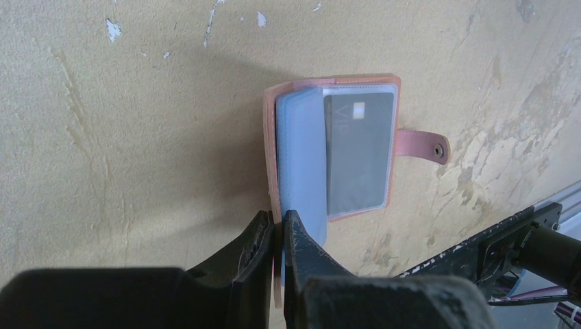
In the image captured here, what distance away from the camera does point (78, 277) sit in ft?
0.104

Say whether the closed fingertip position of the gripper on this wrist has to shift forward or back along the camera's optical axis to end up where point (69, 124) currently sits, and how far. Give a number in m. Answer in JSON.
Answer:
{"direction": "back", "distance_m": 0.019}

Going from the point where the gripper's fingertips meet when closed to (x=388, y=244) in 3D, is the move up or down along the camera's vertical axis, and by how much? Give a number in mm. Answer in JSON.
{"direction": "down", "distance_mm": 47}

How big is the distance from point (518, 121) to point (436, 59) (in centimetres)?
17.3

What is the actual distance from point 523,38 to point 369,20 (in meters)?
0.200

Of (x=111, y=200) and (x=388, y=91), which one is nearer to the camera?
(x=111, y=200)

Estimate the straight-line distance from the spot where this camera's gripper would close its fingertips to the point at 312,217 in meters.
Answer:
0.028

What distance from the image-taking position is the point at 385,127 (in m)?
0.210

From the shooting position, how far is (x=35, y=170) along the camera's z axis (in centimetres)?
12.7

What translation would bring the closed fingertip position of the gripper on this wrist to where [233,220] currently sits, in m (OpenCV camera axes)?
(-0.030, 0.008, 0.035)

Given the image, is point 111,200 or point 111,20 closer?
point 111,20

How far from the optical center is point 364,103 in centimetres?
19.6

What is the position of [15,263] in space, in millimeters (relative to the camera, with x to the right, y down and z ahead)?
(-128, 44, 134)

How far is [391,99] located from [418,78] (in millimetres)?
42

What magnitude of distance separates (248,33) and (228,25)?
0.037ft

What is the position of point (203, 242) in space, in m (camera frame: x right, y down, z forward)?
(-0.056, 0.045, 0.178)

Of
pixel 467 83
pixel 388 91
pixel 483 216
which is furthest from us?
pixel 483 216

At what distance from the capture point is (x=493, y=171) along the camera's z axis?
0.333m

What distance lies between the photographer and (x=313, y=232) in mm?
173

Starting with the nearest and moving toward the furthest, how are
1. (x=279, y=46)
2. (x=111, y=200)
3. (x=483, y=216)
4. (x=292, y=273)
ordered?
(x=292, y=273) < (x=111, y=200) < (x=279, y=46) < (x=483, y=216)

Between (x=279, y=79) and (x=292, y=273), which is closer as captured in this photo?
(x=292, y=273)

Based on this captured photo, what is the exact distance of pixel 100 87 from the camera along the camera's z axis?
130 millimetres

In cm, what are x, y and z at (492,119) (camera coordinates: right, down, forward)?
(20.2, -4.9, 29.9)

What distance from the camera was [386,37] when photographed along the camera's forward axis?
0.202m

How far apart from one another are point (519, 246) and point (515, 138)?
15.5 centimetres

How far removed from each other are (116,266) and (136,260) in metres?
0.012

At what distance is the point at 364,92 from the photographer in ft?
0.636
